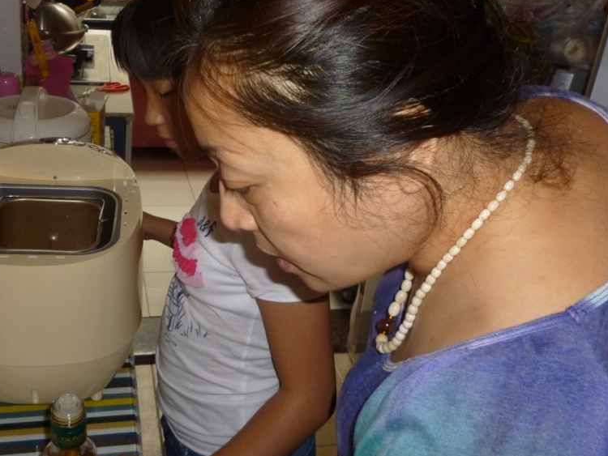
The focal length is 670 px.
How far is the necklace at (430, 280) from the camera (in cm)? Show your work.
Endpoints: (532, 129), (374, 346)
Real size ~ 19.8 cm
Apparent size = sqrt((532 - 374)**2 + (346 - 129)**2) = 268 px
Depth = focal length * real size / apparent size = 670 * 19.8 / 268 = 49.5 cm
